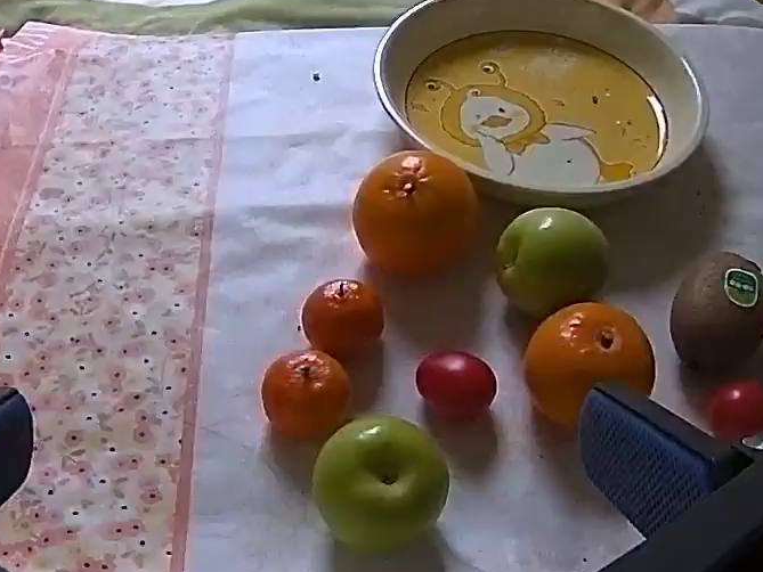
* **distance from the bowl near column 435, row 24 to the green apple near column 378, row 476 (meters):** 0.32
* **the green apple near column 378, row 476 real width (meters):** 0.05
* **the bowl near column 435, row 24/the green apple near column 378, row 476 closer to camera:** green apple
